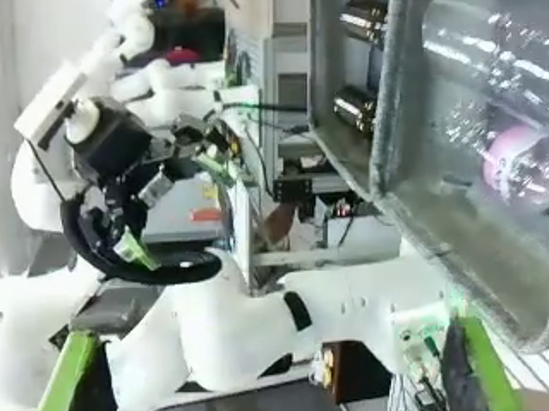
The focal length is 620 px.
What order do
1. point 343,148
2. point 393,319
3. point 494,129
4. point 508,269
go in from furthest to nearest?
point 393,319
point 343,148
point 494,129
point 508,269

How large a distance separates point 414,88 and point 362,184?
14.6 centimetres

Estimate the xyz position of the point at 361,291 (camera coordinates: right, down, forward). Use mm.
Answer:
(123, 124, 876)

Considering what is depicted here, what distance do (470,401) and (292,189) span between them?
221.3cm

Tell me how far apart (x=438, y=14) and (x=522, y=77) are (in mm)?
105

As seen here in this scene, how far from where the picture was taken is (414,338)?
876 mm

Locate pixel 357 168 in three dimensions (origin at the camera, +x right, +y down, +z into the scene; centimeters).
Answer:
(9.2, -4.0, 68.2)

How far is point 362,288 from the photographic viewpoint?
87.8cm

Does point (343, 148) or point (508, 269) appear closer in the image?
point (508, 269)

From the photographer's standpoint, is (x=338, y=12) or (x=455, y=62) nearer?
(x=455, y=62)

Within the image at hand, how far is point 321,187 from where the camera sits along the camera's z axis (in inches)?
91.93

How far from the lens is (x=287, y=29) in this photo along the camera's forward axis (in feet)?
6.858

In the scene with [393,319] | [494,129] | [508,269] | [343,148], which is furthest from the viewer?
[393,319]

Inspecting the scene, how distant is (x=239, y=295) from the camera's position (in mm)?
832

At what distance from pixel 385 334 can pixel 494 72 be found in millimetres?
526

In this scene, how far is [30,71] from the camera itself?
16.766 feet

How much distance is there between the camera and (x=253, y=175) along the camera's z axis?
2.378m

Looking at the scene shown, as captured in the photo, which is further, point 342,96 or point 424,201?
point 342,96

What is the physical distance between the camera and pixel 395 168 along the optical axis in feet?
1.686

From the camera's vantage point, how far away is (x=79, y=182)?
556mm

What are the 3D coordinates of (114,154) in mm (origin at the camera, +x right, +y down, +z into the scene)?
(-143, -44, 541)

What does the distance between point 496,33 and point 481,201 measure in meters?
0.134

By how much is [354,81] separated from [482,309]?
50.7 cm
